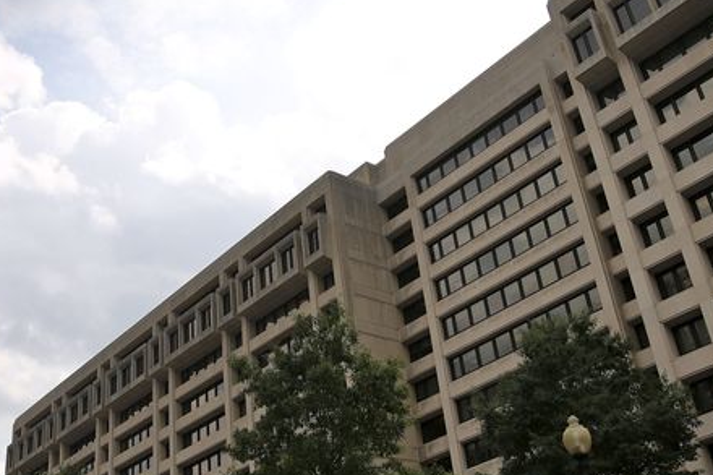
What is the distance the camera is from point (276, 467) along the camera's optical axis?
22721 mm

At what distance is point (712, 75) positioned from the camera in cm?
4122

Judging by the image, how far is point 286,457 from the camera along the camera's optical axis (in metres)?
22.7

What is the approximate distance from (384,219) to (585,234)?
1769 cm

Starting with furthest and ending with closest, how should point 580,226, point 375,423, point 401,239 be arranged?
point 401,239 → point 580,226 → point 375,423

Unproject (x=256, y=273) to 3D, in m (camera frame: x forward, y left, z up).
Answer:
(61.98, 7.34, -2.61)

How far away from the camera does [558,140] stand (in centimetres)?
4683

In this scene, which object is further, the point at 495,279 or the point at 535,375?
the point at 495,279

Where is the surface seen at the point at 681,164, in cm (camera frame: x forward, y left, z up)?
(4139, -1557, 351)

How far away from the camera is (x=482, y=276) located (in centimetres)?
4936

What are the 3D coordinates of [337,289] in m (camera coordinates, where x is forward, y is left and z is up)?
(53.50, 1.20, -3.27)

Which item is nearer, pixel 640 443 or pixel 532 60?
pixel 640 443

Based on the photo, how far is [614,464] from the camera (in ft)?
82.9

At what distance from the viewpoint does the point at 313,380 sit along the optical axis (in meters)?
23.6

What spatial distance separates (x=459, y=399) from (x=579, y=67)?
19304 mm

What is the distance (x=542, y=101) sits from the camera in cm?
4951

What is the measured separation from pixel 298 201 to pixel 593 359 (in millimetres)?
35220

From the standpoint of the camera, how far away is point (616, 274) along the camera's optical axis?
42886 millimetres

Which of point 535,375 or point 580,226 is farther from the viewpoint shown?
point 580,226

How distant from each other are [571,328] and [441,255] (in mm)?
23258

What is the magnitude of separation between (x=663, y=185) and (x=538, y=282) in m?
8.69

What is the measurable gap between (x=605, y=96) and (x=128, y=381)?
48.2 metres

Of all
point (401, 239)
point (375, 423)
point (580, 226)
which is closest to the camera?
point (375, 423)
